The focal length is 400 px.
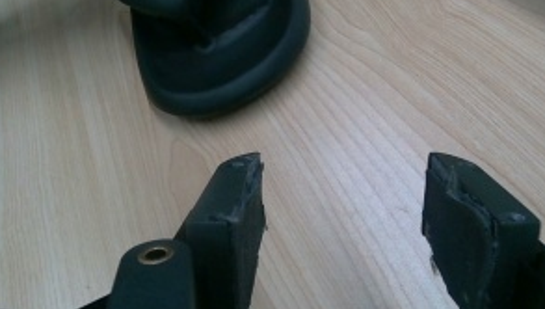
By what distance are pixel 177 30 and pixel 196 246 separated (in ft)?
0.677

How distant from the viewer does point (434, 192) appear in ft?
0.308

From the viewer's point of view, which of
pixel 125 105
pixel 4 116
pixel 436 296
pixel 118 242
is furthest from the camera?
pixel 4 116

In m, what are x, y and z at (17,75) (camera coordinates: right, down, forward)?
(-0.181, -0.056, 0.307)

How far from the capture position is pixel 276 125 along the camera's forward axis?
220 mm

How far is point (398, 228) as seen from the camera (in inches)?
6.70

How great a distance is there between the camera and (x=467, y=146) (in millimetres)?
183

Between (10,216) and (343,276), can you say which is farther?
(10,216)

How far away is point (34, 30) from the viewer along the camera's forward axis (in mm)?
336

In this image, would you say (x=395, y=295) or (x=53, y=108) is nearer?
(x=395, y=295)

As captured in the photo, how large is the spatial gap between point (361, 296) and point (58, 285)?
14.3 cm

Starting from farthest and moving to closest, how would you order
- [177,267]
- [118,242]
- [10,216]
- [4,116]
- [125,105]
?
[4,116]
[125,105]
[10,216]
[118,242]
[177,267]

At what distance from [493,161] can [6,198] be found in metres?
0.260

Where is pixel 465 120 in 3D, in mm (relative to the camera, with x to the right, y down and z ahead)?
(95, -17, 191)

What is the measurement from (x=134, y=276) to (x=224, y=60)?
0.183 metres

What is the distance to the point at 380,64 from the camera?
0.225m

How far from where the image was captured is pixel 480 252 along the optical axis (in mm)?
73

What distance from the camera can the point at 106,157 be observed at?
239 mm

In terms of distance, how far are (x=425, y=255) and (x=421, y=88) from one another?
0.302 feet

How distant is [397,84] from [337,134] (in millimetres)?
45

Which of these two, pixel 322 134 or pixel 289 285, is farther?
pixel 322 134

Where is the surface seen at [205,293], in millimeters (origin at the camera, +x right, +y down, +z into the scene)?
(-12, 26, 76)

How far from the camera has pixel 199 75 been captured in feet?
0.770
